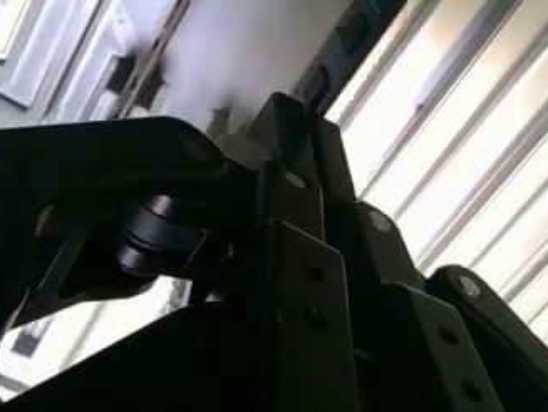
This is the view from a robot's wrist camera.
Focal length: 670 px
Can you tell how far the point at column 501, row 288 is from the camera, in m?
0.269 metres.

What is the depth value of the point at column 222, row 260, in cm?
10.6 centimetres.

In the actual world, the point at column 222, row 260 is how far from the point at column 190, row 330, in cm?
2.3 centimetres.

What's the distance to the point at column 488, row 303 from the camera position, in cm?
11.1 centimetres.

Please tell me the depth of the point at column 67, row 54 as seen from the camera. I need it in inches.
8.0 inches.

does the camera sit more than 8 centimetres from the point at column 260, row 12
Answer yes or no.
Yes.

